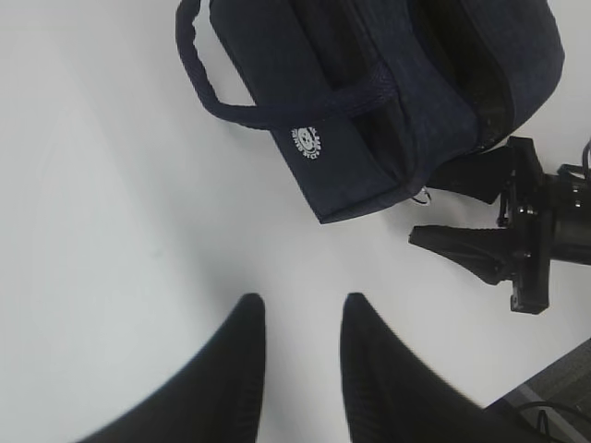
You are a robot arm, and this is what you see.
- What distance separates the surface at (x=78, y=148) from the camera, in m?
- 0.384 m
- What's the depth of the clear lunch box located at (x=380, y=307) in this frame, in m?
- no clear lunch box in view
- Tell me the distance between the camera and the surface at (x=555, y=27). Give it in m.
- 0.298 m
